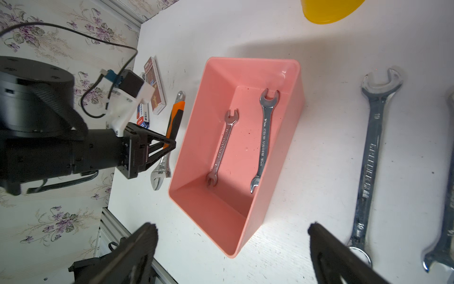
In the end effector's frame, what's the up/down move from the current aim to the open-ended spanner located at (379,94)? A rough figure will do.
up by 0.05 m
if the hand moves 0.3 m straight ahead, does it still fall short of the open-ended spanner located at (379,94)
no
How far must the fingertips go to be at the small thin wrench located at (230,119)? A rough figure will do.
approximately 0.24 m
How far left or right of the fingertips is the open-ended spanner located at (379,94)? A rough figure will do.
right by 0.18 m
